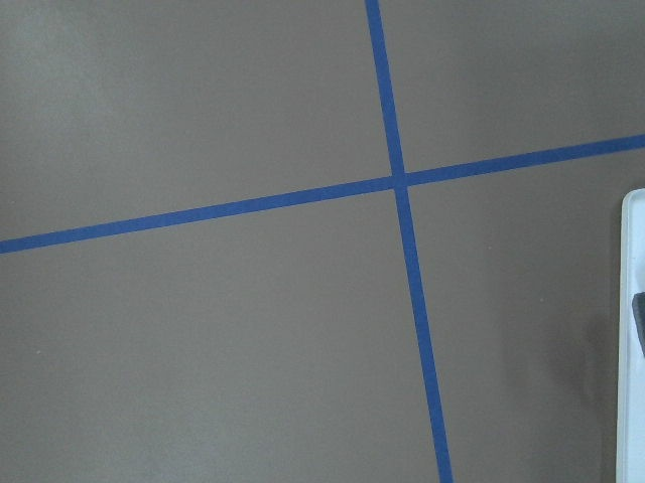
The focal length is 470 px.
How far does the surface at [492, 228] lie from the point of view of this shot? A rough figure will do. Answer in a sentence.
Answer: Along the camera's viewing axis, the surface at [492, 228] is 36cm out.
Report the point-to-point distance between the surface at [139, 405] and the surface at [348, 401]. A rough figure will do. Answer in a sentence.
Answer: The vector from the surface at [139, 405] to the surface at [348, 401] has a length of 17cm.
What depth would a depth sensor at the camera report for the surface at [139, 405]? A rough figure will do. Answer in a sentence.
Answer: The surface at [139, 405] lies at roughly 38cm from the camera.
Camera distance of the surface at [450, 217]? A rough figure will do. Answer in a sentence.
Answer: As far as I can tell, the surface at [450, 217] is 36cm from the camera.
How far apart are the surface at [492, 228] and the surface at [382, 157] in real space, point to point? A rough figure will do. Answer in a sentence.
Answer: The segment joining the surface at [492, 228] and the surface at [382, 157] has a length of 10cm.
